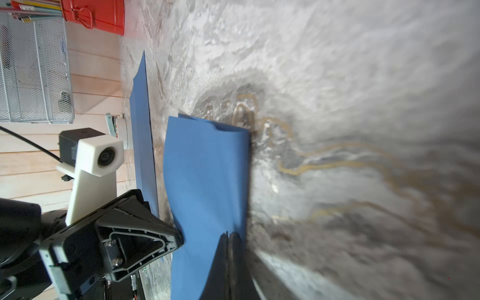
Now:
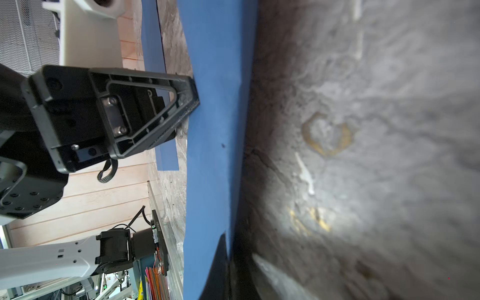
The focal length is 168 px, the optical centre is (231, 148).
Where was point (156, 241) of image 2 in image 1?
[134, 288]
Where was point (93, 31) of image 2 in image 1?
[100, 187]
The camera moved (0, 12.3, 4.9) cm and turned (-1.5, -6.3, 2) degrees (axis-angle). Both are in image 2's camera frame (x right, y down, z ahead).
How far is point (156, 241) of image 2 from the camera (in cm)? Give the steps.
Match in image 1: (134, 288)
Lens distortion: small, but non-square pixels can throw off triangulation
Depth ≈ 44.7 cm
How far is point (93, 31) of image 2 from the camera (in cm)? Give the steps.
Match in image 1: (100, 187)
Lens distortion: small, but non-square pixels can throw off triangulation
Depth ≈ 13.4 cm
